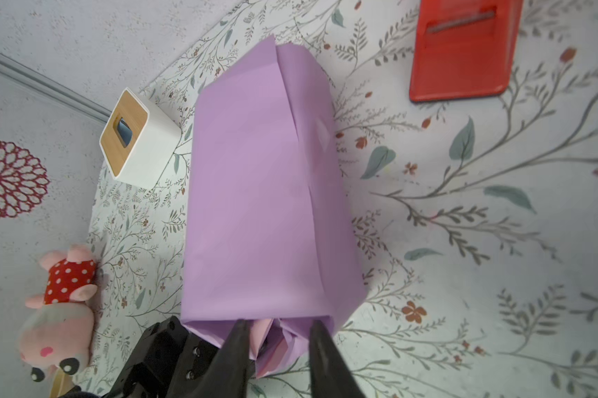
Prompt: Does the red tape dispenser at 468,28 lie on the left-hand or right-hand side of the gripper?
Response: right

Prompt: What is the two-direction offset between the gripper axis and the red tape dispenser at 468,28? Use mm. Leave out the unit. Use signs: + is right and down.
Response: [108, -111]

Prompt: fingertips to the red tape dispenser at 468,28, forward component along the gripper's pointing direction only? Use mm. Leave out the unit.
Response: 100

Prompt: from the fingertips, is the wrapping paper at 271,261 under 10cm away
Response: yes

